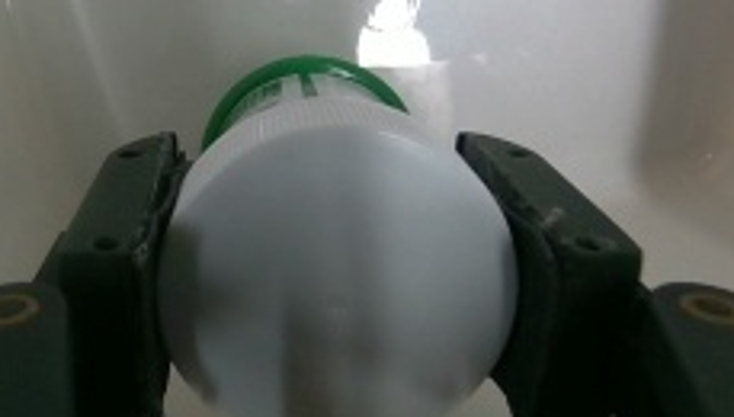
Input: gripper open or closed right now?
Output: closed around an object
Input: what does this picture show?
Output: A dark two-jaw gripper is around a container with a round white lid and green trim, against a shiny white surface.
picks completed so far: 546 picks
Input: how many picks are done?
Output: 546 picks
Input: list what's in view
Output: gripper jaws, white-lidded container with green trim, shiny white surface
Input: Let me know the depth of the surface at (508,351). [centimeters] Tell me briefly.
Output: Looks like 8.7 centimeters.
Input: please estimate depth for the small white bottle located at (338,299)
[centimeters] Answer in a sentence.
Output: It's roughly 8.0 centimeters from the lens.
